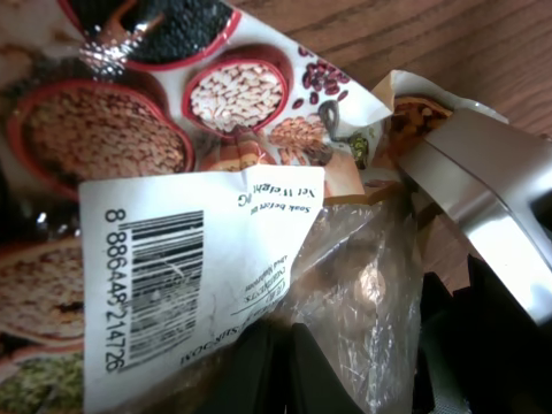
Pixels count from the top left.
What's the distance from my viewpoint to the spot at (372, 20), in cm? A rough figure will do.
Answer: That's 11 centimetres.
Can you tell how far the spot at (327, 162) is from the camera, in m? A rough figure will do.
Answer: That's 0.11 metres.
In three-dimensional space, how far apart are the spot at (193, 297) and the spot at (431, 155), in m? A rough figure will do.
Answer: Best guess: 0.07 metres.
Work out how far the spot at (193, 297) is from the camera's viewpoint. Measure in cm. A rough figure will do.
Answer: 8 centimetres.
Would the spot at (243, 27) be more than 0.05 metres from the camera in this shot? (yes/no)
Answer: Yes
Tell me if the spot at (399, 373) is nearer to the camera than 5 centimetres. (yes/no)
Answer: No
